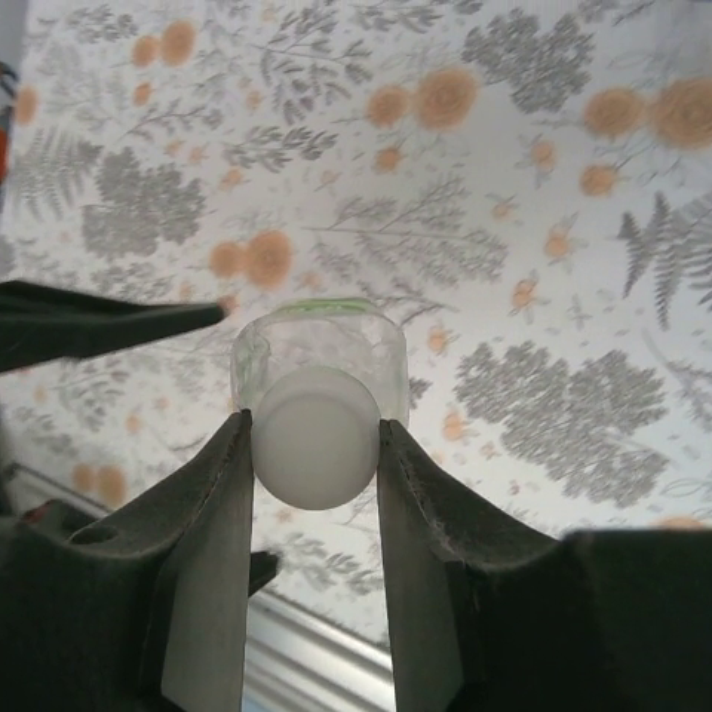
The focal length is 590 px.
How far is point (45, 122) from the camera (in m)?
0.601
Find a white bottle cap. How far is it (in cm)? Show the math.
Location: (315, 433)
Opposite edges: (315, 367), (315, 509)
Size in the image = 509 − 367 = 142 px
Actual size ≈ 3.5 cm
Distance = focal length × actual size ÷ size in the image = 590 × 3.5 ÷ 142 = 14.5 cm
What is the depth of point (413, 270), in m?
0.401
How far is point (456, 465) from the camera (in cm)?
38.5
